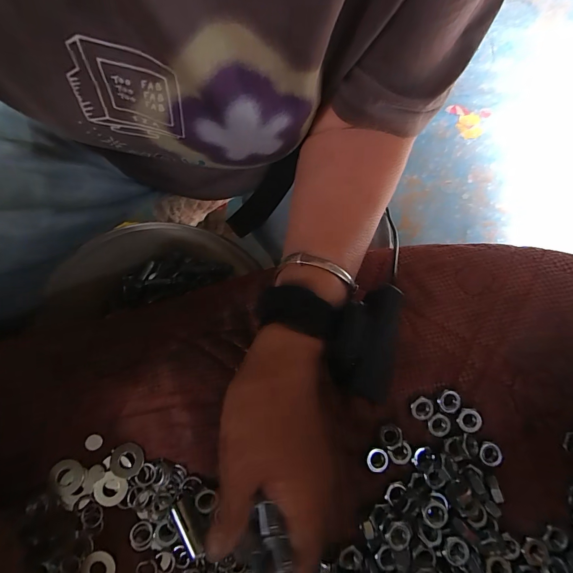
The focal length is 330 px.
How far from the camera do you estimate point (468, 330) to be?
0.244 m

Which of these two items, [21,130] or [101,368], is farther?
[21,130]

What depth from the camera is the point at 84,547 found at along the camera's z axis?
0.209 m

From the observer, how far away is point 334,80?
0.215 metres

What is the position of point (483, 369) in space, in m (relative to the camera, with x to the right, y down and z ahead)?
(0.144, 0.061, 0.237)

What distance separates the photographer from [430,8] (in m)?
0.169

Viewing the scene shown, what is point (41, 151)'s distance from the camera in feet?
1.023

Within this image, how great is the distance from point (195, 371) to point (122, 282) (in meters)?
0.321

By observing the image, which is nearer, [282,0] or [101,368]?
[282,0]

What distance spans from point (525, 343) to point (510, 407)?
0.156ft

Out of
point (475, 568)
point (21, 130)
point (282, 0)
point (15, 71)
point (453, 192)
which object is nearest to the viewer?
point (282, 0)

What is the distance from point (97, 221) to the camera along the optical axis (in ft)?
1.182

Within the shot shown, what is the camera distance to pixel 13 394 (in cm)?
22.7

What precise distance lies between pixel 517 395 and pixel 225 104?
28.1 cm

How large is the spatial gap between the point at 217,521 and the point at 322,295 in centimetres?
13.6

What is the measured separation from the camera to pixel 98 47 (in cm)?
17.3

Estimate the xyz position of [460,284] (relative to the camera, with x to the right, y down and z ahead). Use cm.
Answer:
(13.8, -0.2, 25.8)

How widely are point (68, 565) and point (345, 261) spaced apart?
0.263 m

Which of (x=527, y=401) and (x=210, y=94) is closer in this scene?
(x=210, y=94)

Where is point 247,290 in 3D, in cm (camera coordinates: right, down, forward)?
(-3.6, 0.4, 30.1)

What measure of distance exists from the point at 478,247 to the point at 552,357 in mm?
98

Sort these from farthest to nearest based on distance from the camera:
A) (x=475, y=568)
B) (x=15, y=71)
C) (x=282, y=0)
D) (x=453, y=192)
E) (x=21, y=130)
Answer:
(x=453, y=192)
(x=21, y=130)
(x=475, y=568)
(x=15, y=71)
(x=282, y=0)

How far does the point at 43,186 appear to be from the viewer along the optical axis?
1.025 feet
